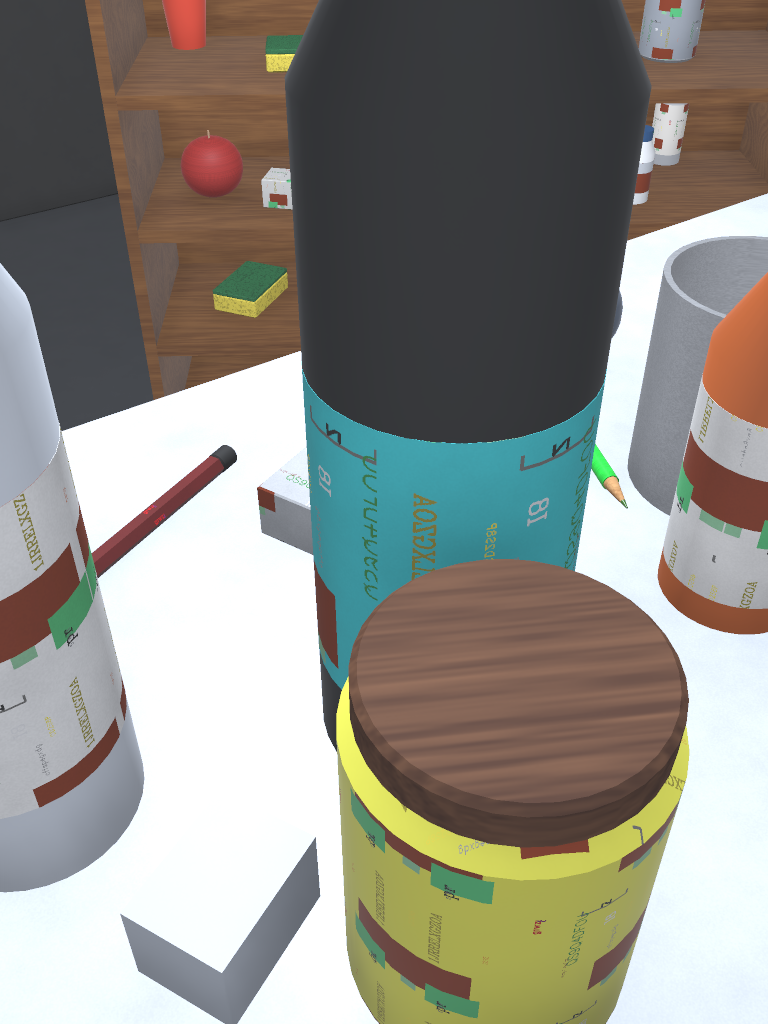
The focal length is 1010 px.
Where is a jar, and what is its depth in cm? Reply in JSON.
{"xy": [504, 793], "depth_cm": 21.1}
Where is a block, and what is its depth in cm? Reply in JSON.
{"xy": [223, 906], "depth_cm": 29.2}
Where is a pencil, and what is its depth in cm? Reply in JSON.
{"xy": [162, 509], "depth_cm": 47.2}
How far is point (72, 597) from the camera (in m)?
0.285
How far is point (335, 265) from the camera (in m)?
0.244
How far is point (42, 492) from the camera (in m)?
0.261
